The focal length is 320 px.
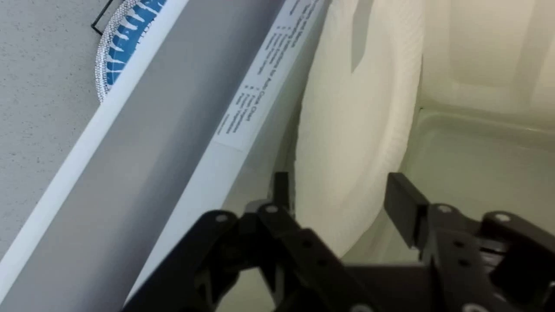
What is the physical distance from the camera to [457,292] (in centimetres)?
7.5

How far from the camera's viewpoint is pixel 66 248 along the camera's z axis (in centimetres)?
15.0

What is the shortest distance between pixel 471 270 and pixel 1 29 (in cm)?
67.2

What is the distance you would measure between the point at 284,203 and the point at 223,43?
0.11 m

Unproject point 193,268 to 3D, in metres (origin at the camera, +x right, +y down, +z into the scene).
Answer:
(-0.025, 0.032, 0.092)

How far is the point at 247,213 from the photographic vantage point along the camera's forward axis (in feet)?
0.42

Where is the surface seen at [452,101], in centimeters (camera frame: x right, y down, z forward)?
(21.5, -7.1, 39.6)

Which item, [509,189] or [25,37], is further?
[25,37]

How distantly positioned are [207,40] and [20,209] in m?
0.60

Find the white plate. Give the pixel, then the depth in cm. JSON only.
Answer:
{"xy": [346, 130], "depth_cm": 23.2}

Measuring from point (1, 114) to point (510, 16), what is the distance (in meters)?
0.70

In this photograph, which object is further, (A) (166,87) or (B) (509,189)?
(B) (509,189)

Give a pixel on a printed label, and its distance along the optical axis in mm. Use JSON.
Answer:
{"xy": [266, 73], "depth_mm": 186}

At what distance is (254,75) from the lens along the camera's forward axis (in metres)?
0.19

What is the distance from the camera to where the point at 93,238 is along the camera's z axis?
6.24 inches

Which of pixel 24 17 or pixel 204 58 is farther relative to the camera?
pixel 24 17

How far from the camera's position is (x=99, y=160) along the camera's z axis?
152mm

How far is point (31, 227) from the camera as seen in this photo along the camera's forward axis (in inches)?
5.77

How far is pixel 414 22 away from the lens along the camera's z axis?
0.27 m
